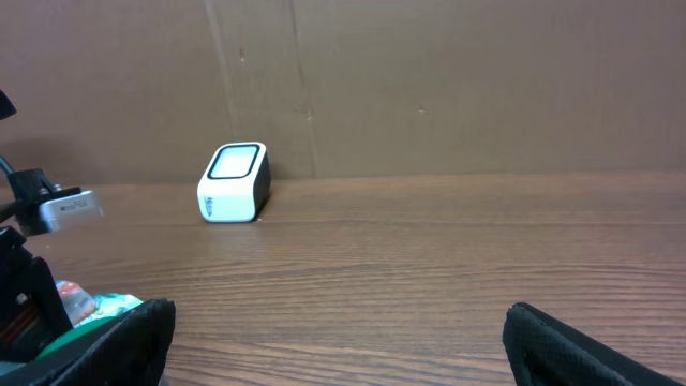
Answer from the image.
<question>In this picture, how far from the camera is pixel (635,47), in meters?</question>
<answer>approximately 0.482 meters</answer>
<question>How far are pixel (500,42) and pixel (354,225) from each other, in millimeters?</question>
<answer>approximately 344 millimeters</answer>
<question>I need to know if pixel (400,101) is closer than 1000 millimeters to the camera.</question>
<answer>yes</answer>
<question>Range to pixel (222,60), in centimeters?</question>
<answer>approximately 59.2 centimeters</answer>
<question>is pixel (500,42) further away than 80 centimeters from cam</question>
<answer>no</answer>
